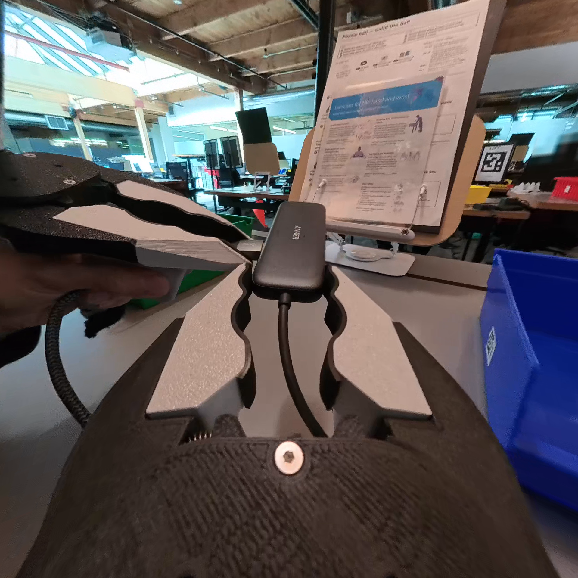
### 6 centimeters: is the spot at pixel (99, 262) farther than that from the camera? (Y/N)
Y.

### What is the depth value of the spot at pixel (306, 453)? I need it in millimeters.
Approx. 51 millimeters.

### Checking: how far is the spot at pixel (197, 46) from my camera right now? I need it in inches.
Approx. 192.8 inches.

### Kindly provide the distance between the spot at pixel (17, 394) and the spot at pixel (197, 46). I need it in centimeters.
Approx. 701.1 centimeters.

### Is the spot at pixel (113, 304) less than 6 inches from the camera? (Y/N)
N.

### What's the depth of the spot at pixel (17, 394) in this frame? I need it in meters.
Approx. 0.241 meters.

